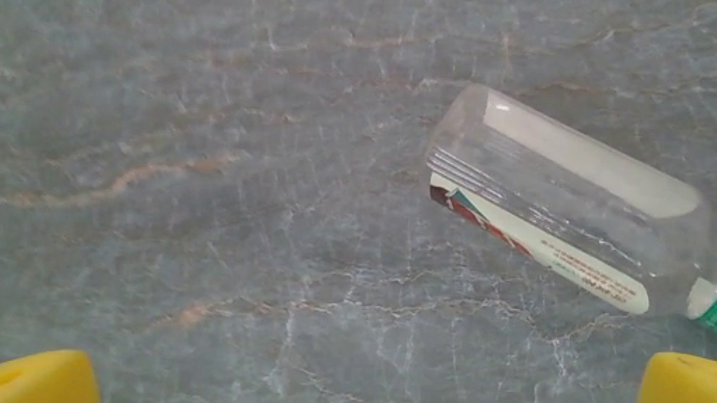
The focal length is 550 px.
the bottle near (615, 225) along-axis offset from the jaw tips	0.15 meters
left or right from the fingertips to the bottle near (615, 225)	right
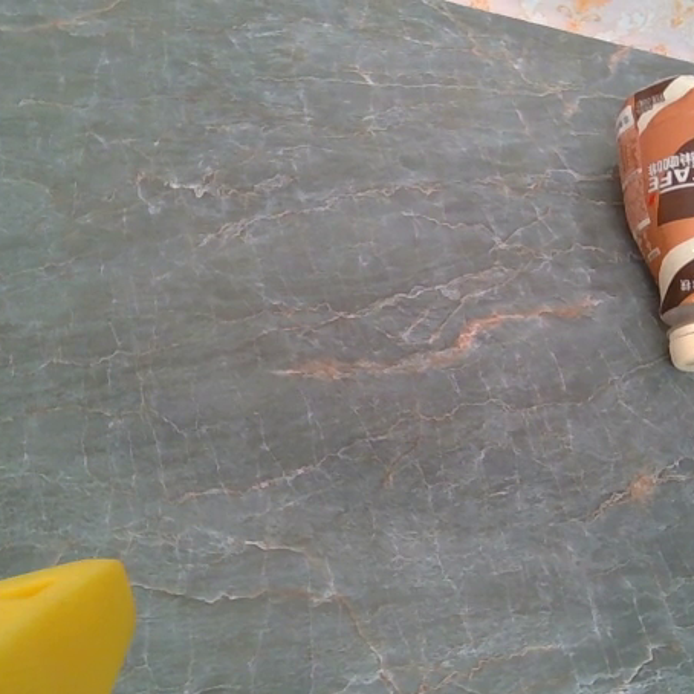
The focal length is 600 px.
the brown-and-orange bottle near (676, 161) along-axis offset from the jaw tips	0.27 meters
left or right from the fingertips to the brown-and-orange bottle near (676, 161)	right
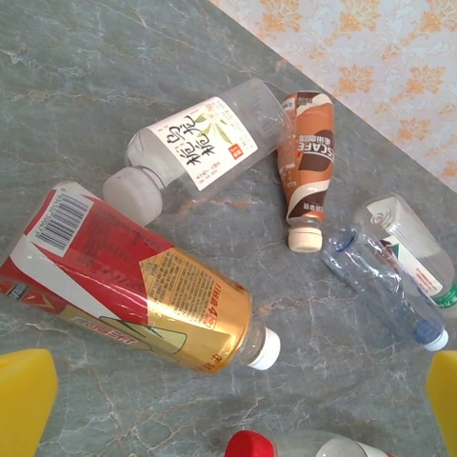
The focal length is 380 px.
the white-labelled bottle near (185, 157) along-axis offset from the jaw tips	0.19 meters
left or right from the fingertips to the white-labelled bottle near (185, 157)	left
